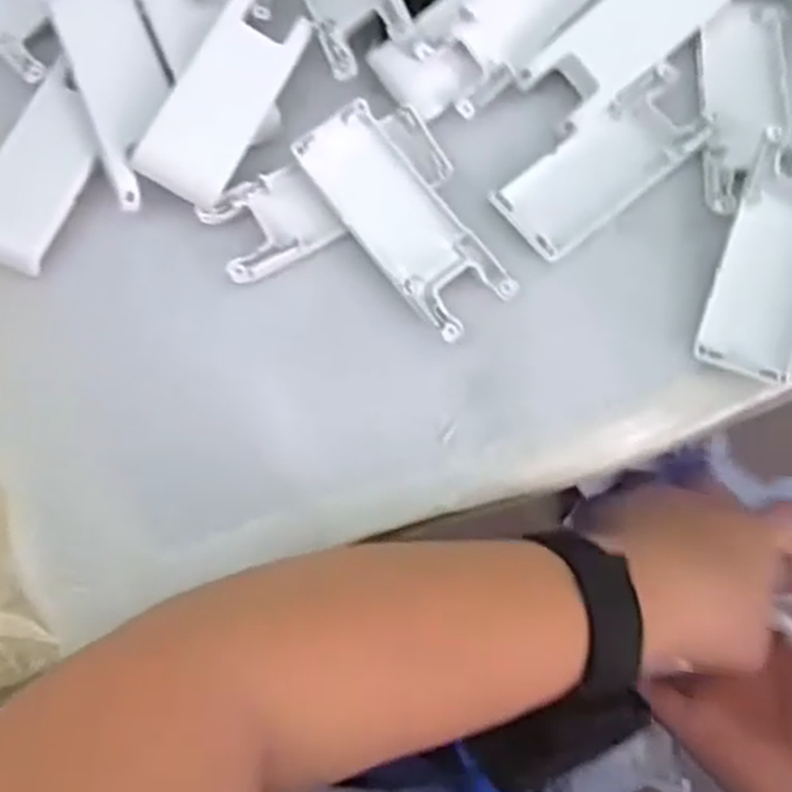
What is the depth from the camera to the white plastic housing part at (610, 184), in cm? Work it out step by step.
Edge pixels: (537, 254), (700, 121)
Real span parallel to the image plane ≈ 9.3 cm
Span in the image = √((700 - 537)² + (254 - 121)²) = 210 px
Focal length ≈ 890 px
Distance from the camera = focal length · real span / span in the image = 890 · 9.3 / 210 = 39.4 cm
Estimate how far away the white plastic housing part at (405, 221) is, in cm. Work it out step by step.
Edge pixels: (299, 138), (460, 335)
Real span parallel to the image plane ≈ 10.7 cm
Span in the image = √((460 - 299)² + (335 - 138)²) = 254 px
Distance from the camera = focal length · real span / span in the image = 890 · 10.7 / 254 = 37.5 cm
